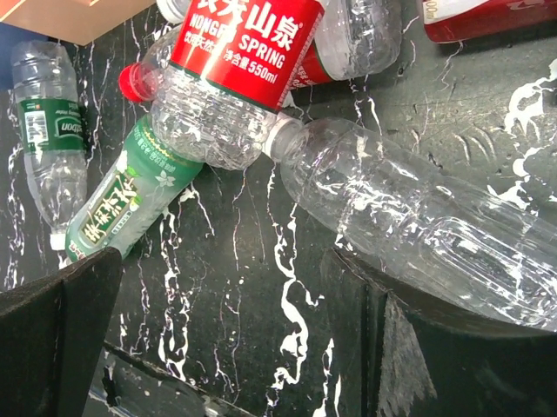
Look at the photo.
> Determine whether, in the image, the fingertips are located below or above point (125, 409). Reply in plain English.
In the image, the fingertips are above point (125, 409).
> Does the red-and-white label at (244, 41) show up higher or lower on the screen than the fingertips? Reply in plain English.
The red-and-white label at (244, 41) is higher in the 2D image.
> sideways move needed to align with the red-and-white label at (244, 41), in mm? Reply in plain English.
I need to move sideways to line up with the red-and-white label at (244, 41), and the move is 11 millimetres right.
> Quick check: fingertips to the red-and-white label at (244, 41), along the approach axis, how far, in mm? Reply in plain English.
The approach-axis offset between the TCP and the red-and-white label at (244, 41) is 81 millimetres.
